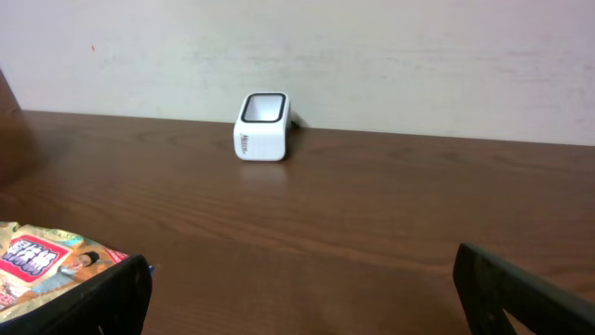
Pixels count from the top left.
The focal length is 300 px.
Q1. How far is the snack bag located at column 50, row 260 from me, looking through this camera?
(A) 5.3 inches (B) 11.6 inches
A1. (B) 11.6 inches

